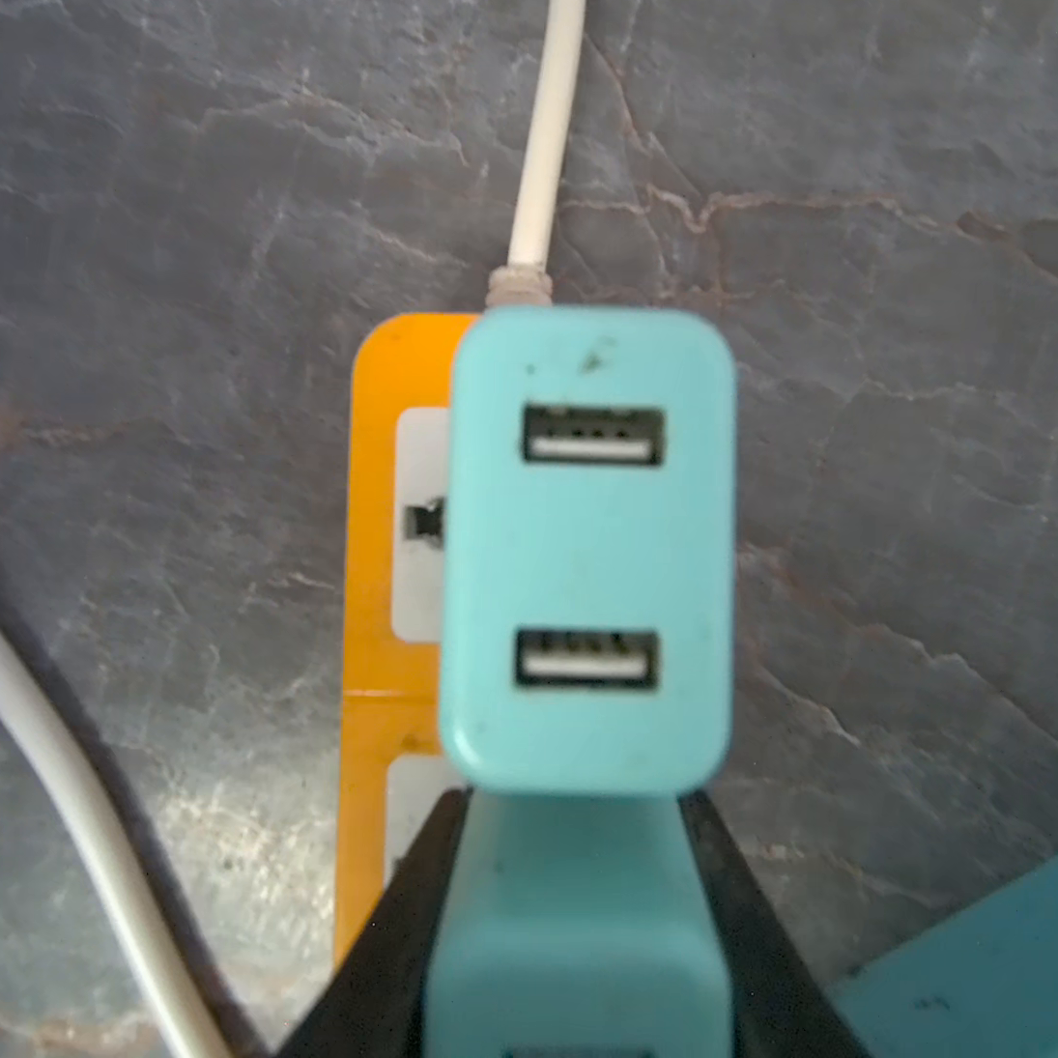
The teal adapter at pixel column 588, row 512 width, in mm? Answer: Around 25 millimetres, I'd say.
